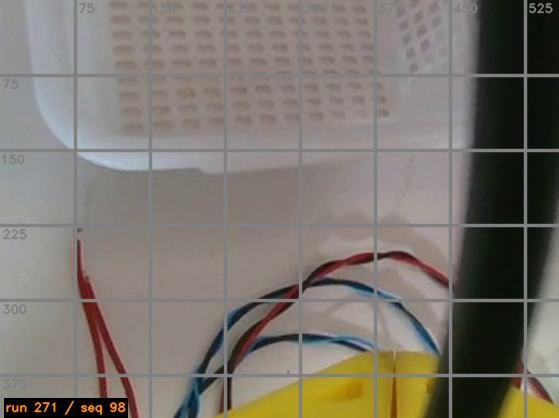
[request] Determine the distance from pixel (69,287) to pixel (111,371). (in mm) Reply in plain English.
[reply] 47 millimeters
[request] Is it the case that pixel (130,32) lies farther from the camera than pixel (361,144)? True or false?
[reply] true
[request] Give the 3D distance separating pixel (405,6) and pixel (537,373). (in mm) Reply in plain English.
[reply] Around 260 millimeters, point to point.
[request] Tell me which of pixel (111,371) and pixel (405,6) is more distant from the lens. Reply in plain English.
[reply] pixel (405,6)
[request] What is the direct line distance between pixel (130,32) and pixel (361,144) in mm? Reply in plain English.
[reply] The distance is about 167 millimeters.
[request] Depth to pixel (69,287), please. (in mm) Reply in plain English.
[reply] It's 374 millimeters away.
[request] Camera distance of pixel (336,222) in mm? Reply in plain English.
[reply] It's about 428 millimeters away.
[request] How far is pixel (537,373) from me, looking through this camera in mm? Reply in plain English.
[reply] I'd estimate 450 millimeters.
